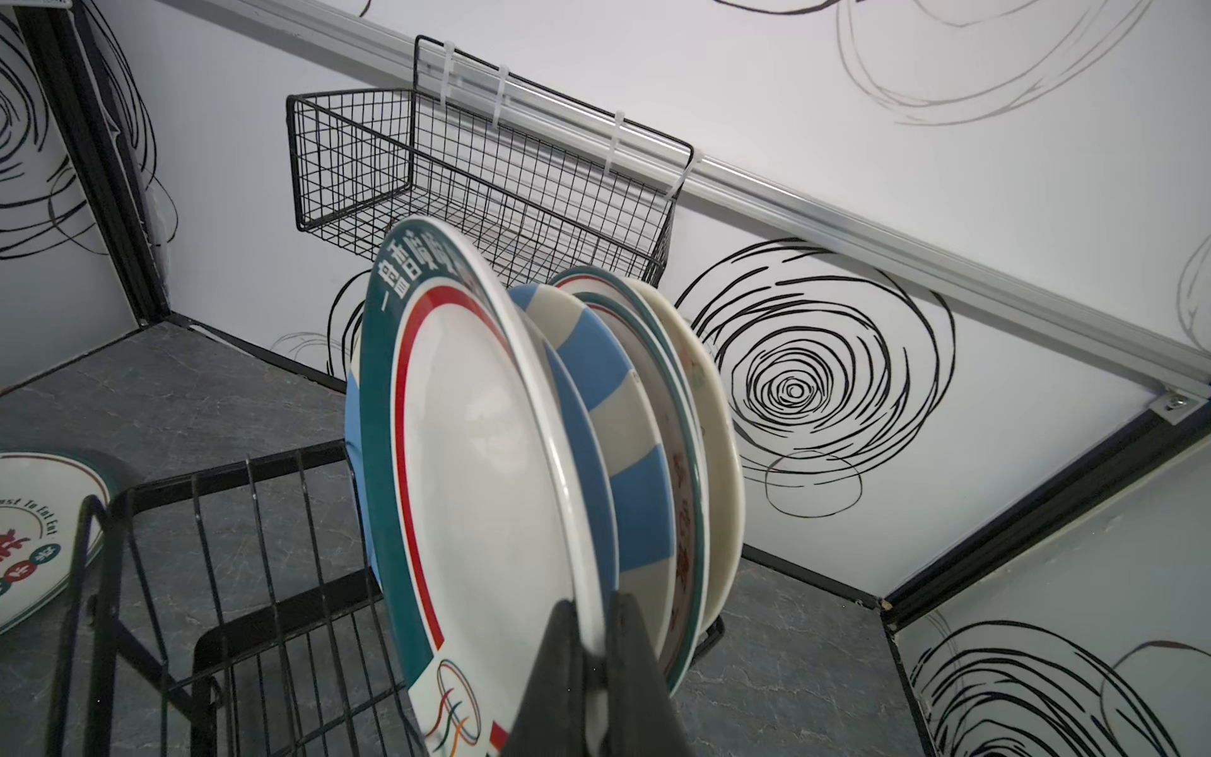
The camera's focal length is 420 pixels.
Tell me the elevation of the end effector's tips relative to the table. I'd estimate 38.3 centimeters.
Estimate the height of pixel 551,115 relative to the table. It's 41.1 centimeters up.
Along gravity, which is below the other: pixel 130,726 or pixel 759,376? It's pixel 130,726.
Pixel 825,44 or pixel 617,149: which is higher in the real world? It's pixel 825,44.
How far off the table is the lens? The camera is at 47.7 centimeters.
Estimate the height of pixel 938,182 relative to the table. It's 46.7 centimeters up.
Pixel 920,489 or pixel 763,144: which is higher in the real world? It's pixel 763,144.
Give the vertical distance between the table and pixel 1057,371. Its height is 36.4 centimeters.
